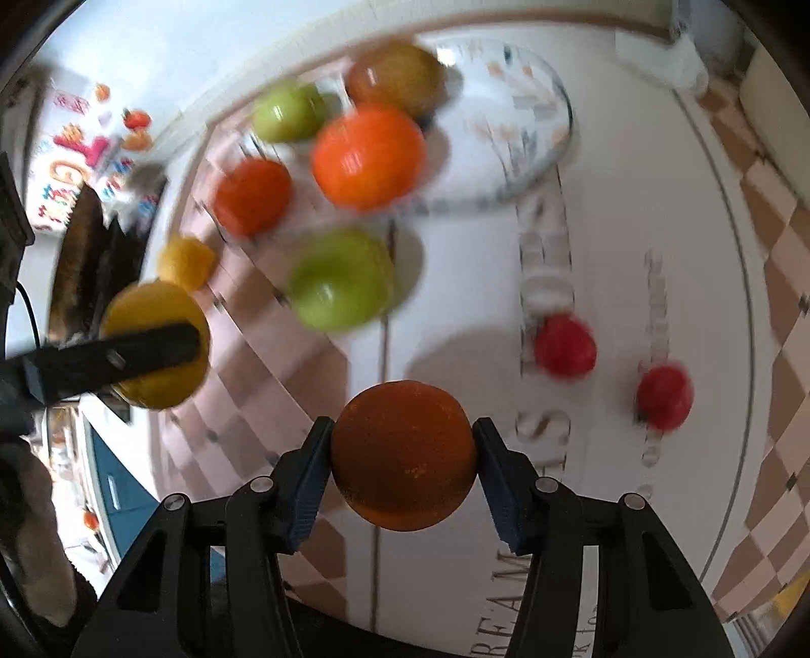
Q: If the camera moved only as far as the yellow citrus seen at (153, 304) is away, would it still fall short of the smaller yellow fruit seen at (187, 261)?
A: Yes.
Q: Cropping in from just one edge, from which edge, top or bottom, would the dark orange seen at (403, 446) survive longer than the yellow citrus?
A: Top.
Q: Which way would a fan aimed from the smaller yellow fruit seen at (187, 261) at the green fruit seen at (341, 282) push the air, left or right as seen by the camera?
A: Right.
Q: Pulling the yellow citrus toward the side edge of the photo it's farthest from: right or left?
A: Right.
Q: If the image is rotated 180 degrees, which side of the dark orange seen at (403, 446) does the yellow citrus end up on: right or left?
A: Right.
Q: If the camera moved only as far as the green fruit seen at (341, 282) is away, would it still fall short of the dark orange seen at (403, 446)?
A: No.
